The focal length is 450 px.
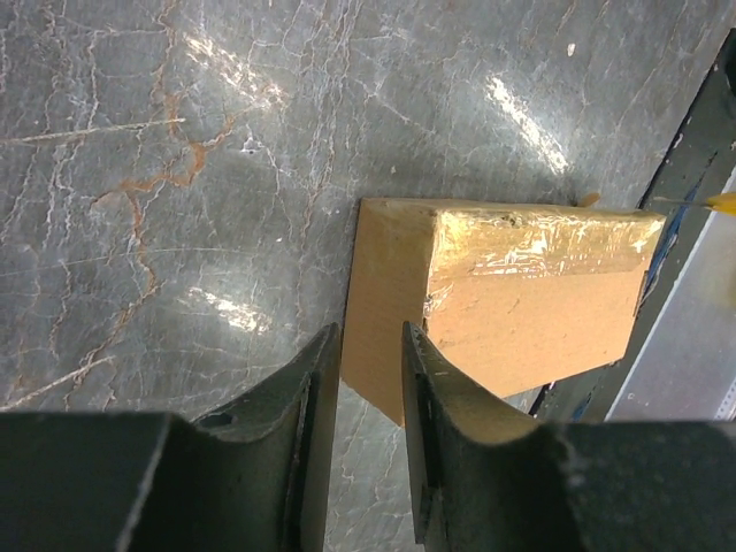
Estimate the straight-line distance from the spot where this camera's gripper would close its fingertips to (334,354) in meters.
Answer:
0.024

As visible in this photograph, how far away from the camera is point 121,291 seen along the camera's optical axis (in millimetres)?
159

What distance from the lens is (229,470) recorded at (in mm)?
47

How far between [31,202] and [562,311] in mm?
229

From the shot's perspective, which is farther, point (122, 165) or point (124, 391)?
point (124, 391)

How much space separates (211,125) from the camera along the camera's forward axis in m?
0.160

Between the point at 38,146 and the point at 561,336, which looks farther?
the point at 561,336

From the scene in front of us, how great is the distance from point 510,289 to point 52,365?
18.1 centimetres

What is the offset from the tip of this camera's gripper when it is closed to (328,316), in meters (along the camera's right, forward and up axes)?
(-0.020, 0.064, 0.000)

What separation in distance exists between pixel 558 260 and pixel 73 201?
0.657ft

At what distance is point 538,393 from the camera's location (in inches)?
13.61

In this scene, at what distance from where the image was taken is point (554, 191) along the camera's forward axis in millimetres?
282

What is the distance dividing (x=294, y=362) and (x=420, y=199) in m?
0.117

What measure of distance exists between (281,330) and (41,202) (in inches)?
3.92

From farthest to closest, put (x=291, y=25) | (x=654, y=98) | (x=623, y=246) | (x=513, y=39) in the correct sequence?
(x=654, y=98) → (x=623, y=246) → (x=513, y=39) → (x=291, y=25)

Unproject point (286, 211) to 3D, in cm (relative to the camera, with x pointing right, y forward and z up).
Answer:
(-3.6, 18.6, 2.7)

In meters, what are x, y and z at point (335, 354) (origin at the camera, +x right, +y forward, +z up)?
(-0.011, 0.127, -0.022)

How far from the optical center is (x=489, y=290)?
7.71 inches

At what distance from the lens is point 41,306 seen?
0.482 ft

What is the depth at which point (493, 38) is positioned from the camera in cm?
21.9

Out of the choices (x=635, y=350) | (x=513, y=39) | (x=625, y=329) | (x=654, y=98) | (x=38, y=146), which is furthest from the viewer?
(x=635, y=350)

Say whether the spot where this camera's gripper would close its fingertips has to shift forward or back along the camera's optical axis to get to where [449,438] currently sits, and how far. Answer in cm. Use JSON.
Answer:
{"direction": "back", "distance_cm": 8.9}

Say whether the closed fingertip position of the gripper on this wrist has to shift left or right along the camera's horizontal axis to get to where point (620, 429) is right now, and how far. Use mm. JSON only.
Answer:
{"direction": "right", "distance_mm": 20}

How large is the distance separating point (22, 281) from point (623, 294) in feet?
0.942

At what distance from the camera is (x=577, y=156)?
0.938 ft

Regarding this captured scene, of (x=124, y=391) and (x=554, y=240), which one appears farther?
(x=554, y=240)

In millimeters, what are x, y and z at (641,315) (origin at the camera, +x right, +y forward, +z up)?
(237, 398, -34)
